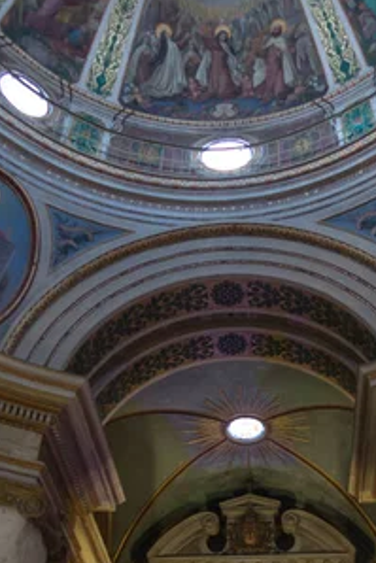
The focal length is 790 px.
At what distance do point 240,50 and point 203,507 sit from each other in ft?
31.3

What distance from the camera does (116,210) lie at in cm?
1306

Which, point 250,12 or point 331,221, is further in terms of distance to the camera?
point 250,12

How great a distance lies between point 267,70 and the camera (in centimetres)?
1577

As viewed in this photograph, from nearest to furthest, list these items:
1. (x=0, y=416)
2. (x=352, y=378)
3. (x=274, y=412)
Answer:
1. (x=0, y=416)
2. (x=352, y=378)
3. (x=274, y=412)

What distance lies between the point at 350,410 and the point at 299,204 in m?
3.96

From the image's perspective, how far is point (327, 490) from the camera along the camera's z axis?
15909 mm

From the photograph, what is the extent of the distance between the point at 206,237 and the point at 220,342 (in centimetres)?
185

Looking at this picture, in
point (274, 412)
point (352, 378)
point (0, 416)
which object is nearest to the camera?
point (0, 416)

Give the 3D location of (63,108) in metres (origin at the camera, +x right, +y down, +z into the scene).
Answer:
(-2.21, -3.06, 14.57)

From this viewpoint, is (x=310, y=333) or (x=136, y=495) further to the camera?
(x=136, y=495)

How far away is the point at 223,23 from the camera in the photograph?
1626cm

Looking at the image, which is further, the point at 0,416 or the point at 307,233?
the point at 307,233

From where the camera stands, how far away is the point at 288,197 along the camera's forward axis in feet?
42.8

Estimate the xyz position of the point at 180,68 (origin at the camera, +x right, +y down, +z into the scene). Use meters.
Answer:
(-0.14, -4.16, 16.06)

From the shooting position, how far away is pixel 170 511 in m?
16.6

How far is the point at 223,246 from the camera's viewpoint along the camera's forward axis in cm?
1273

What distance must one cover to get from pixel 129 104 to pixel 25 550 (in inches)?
358

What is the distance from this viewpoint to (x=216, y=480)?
16.6m

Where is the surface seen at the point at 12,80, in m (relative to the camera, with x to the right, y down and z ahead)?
(-3.00, -3.43, 14.08)

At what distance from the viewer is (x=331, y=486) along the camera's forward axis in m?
15.7

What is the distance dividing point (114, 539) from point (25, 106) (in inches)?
322

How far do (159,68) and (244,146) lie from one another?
104 inches
